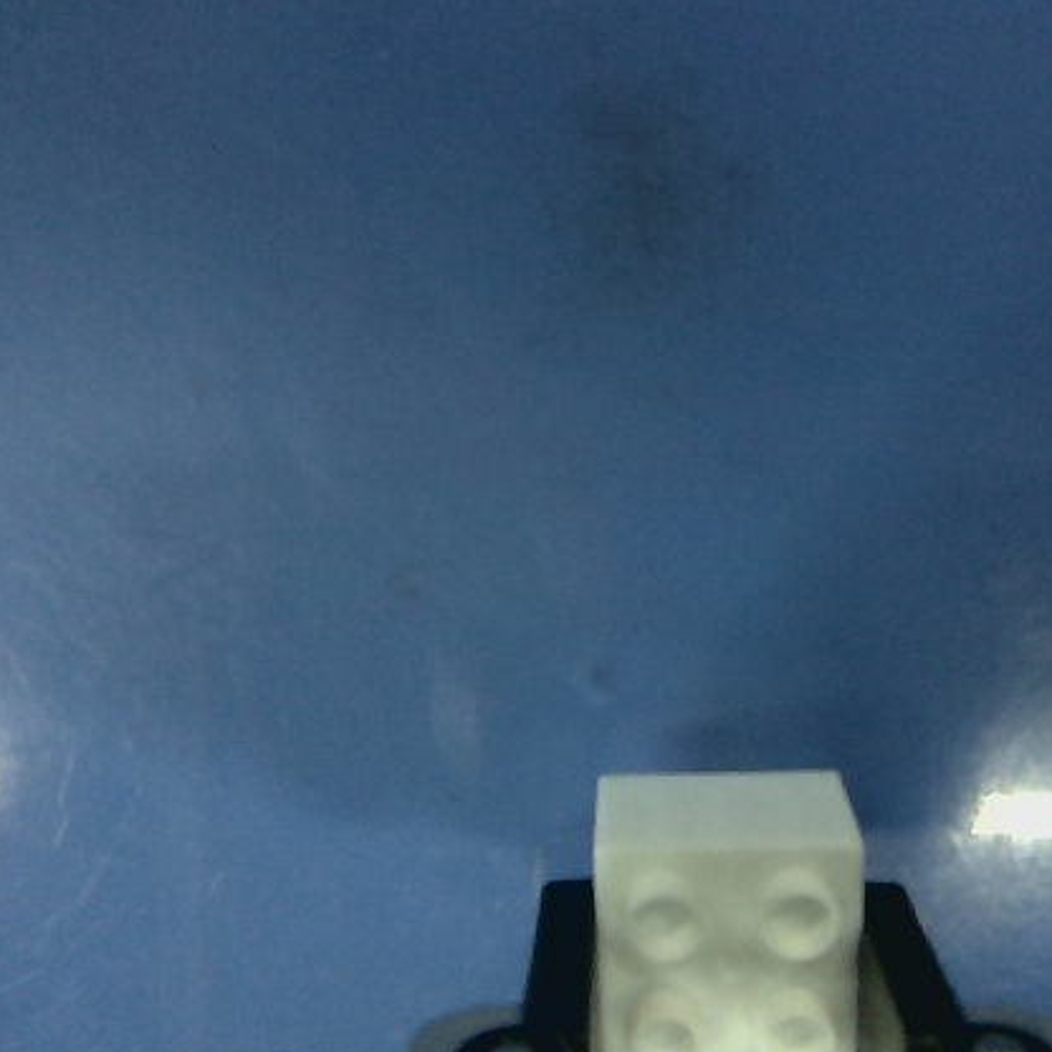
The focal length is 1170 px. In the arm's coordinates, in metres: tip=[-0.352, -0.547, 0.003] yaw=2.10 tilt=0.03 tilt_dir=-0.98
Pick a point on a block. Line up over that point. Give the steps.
Block: pixel (724, 873)
Spot straight below the gripper: (734, 943)
Offset right in the image ≈ -0.002 m
Offset up in the image ≈ 0.019 m
Image right, in the arm's axes = (cos(yaw), sin(yaw)) = (cos(2.10), sin(2.10)) = (-0.505, 0.863)
Image up, in the arm's axes = (-sin(yaw), cos(yaw)) = (-0.863, -0.505)
Move = offset right * image right + offset up * image up = -0.002 * (-0.505, 0.863) + 0.019 * (-0.863, -0.505) = (-0.015, -0.011) m
Target = tip + move = (-0.352, -0.547) + (-0.015, -0.011) = (-0.367, -0.558) m
Distance to move = sqrt((-0.015)^2 + (-0.011)^2) = 0.019 m
Lined up already (within 0.02 m)? 0.019 < 0.02, so yes
